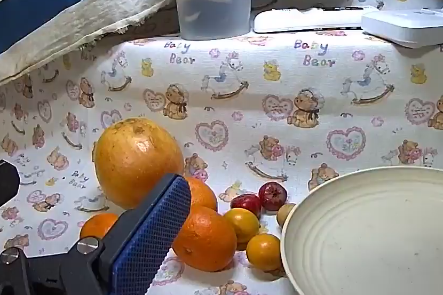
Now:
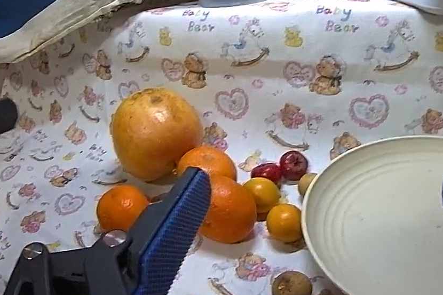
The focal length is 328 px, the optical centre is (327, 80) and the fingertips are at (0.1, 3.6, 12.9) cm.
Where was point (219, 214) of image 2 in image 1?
[200, 243]
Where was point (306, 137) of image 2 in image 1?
[284, 168]
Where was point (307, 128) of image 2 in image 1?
[286, 160]
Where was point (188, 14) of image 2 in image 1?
[170, 46]
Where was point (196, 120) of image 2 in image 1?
[177, 151]
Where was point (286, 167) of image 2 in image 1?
[266, 198]
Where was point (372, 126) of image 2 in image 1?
[350, 158]
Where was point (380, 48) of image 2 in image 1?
[356, 82]
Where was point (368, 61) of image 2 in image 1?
[344, 94]
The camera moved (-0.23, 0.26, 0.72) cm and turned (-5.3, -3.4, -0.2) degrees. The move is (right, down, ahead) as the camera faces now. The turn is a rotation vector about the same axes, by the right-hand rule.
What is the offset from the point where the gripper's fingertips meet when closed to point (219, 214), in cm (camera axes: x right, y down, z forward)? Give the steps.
Same point in image 1: (200, 243)
Lens distortion: too large to triangulate
Depth by eye ≈ 19.4 cm
Right of the camera ≈ -7.1 cm
Down from the camera ≈ 8.8 cm
From the fingertips = (right, down, depth) - fingertips = (-7.1, 8.8, 19.4) - (0.1, 3.6, 12.9) = (-7.2, 5.2, 6.5) cm
Between the fingers? no
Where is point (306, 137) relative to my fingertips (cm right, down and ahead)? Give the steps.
Same point in image 1: (284, 168)
Lens distortion: small
With the camera's turn undone = (284, 168) rotated by (5.3, 3.4, 0.2) degrees = (304, 136)
Shift in x = 304 - 306 = -2 px, too small to triangulate
Depth by eye ≈ 30.9 cm
Right of the camera = (x - centre x) * depth / focal length = (306 - 327) * 30.9 / 328 = -2.0 cm
Down from the camera = (y - centre y) * depth / focal length = (137 - 80) * 30.9 / 328 = 5.4 cm
From the fingertips = (right, down, depth) - fingertips = (-2.0, 5.4, 30.9) - (0.1, 3.6, 12.9) = (-2.1, 1.8, 18.0) cm
Between the fingers? no
